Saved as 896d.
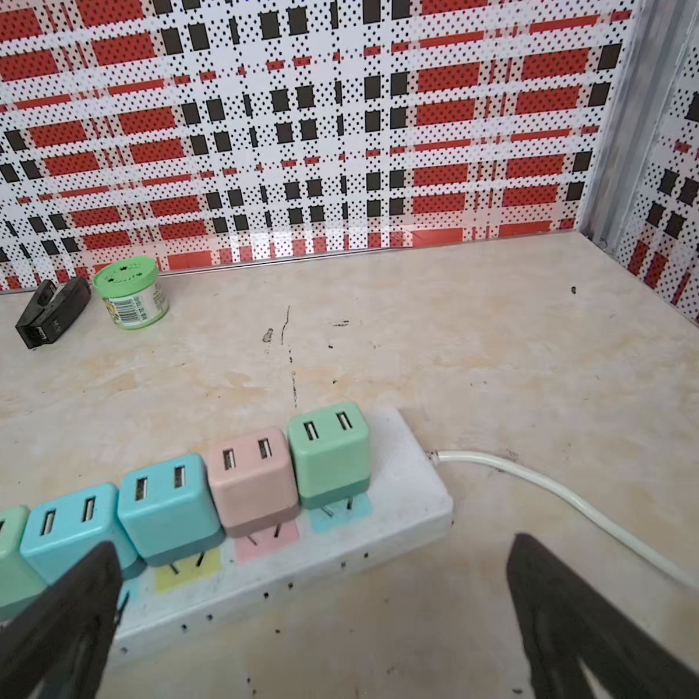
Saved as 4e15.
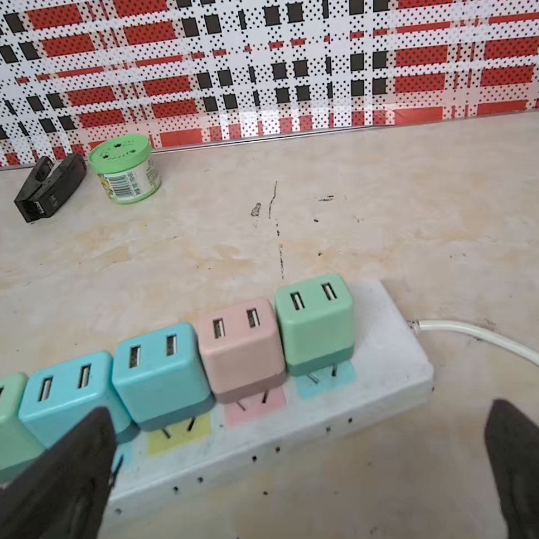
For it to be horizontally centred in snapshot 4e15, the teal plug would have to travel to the right.
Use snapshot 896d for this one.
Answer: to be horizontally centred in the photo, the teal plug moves right.
